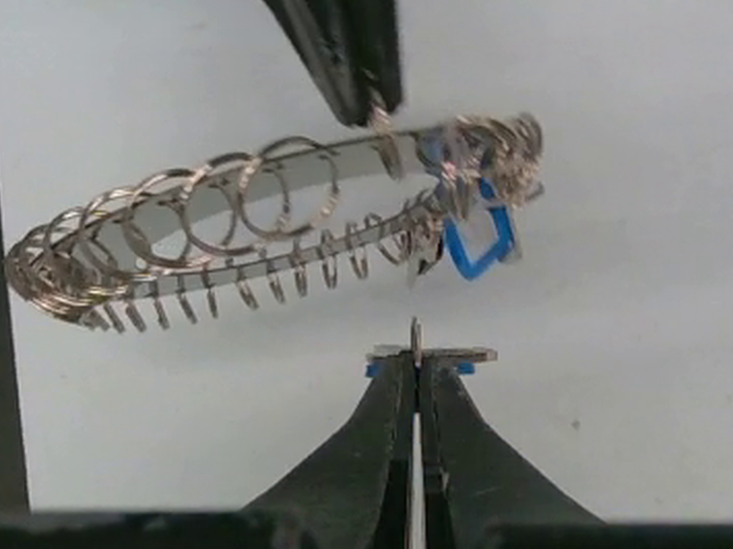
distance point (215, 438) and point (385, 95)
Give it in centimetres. 23.7 cm or so.
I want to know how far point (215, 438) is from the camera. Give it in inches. Around 14.1 in.
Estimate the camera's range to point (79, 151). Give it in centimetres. Approximately 37.4 cm.
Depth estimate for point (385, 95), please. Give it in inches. Looks like 6.3 in.
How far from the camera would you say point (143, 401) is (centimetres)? The depth is 35.8 cm.
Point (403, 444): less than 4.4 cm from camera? nope
